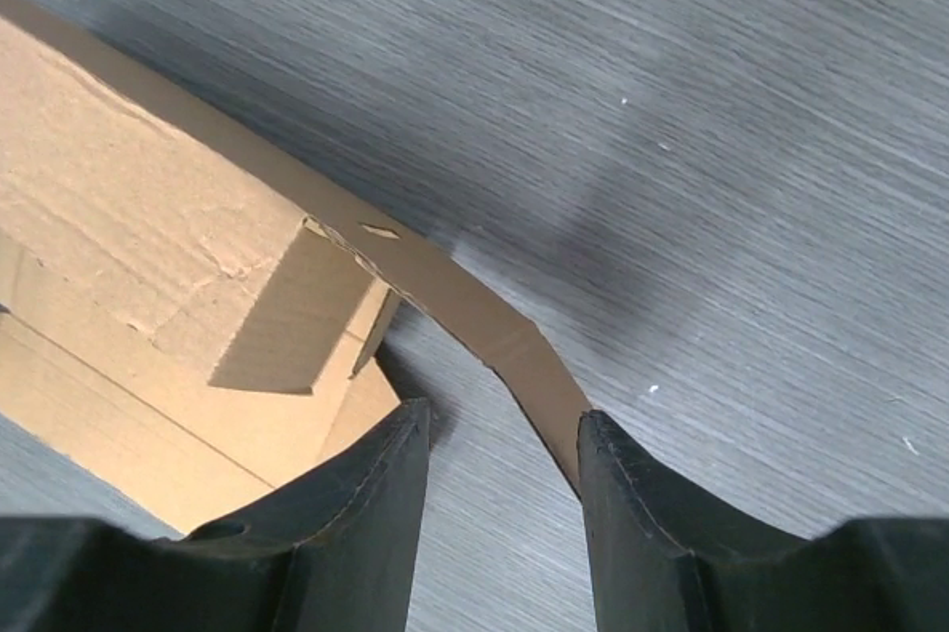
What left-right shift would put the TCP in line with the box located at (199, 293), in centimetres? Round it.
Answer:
8 cm left
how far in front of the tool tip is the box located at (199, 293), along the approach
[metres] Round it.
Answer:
0.03 m
